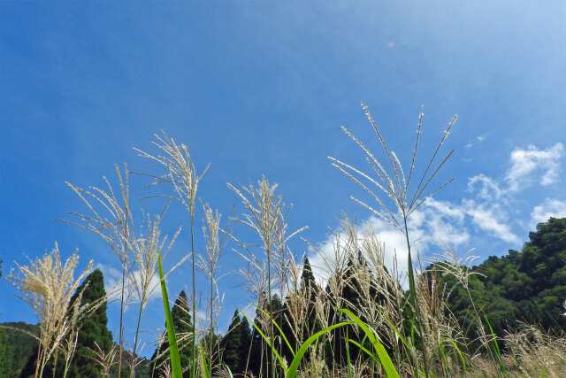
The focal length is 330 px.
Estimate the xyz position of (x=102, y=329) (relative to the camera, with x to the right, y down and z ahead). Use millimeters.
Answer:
(-9180, 7138, 16547)

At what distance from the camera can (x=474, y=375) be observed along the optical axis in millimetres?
3619

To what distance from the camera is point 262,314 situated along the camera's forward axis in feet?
12.9

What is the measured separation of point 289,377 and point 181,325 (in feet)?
60.6

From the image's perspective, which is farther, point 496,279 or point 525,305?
point 496,279

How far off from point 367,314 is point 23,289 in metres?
2.84

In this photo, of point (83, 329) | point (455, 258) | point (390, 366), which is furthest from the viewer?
point (83, 329)

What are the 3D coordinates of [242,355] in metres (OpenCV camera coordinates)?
(-2.88, 11.89, 23.31)

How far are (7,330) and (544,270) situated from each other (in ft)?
192

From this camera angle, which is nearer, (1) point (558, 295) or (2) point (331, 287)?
(2) point (331, 287)

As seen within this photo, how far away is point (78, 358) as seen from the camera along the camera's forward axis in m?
15.3

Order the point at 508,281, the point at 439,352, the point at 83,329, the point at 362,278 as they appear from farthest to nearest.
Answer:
the point at 508,281 > the point at 83,329 > the point at 362,278 > the point at 439,352

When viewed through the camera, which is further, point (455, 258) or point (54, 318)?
point (455, 258)

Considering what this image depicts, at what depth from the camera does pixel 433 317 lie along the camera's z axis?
2.05m

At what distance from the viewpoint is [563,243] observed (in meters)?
46.8

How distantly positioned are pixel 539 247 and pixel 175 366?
6560 centimetres

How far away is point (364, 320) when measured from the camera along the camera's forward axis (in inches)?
176

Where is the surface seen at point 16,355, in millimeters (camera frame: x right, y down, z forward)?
(-22583, 14082, 27609)

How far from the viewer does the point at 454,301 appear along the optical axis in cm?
3719

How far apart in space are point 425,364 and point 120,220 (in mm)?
1806

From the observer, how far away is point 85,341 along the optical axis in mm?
15547

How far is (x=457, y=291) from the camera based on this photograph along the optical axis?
1452 inches

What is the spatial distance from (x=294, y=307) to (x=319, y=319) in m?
0.73
